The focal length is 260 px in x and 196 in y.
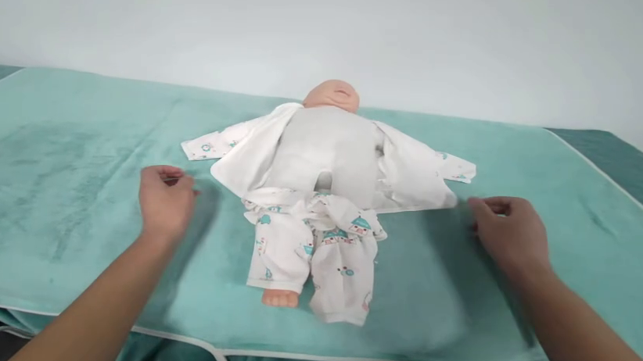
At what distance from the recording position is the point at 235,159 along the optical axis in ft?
1.312

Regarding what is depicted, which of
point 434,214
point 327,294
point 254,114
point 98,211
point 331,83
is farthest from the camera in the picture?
point 254,114

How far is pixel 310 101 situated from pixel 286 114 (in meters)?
0.089

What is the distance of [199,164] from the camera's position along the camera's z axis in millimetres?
409

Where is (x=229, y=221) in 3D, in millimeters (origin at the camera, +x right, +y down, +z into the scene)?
(-127, 76, 342)

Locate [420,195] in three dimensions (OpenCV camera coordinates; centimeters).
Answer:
(14.3, 2.8, 41.5)

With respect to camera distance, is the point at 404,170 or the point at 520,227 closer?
the point at 520,227

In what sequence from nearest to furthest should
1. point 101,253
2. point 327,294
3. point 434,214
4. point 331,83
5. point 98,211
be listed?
point 327,294
point 101,253
point 98,211
point 434,214
point 331,83

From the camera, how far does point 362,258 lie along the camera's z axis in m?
0.287

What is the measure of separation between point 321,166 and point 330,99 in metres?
0.190

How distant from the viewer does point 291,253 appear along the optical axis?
0.886 feet

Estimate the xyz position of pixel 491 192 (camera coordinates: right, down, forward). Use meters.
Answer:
(0.273, 0.025, 0.474)

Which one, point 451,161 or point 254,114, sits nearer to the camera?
point 451,161

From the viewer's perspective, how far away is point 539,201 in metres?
0.479

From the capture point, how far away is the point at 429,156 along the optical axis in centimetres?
46.3

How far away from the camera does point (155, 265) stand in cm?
24.1

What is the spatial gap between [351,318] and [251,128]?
0.362 m

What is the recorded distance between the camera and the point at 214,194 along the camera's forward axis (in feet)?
1.245

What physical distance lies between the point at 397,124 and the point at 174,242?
0.517 m

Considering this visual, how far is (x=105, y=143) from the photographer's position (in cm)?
38.5

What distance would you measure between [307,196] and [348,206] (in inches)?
1.78

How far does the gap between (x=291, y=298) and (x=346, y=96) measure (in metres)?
0.400

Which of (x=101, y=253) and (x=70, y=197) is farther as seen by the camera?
(x=70, y=197)
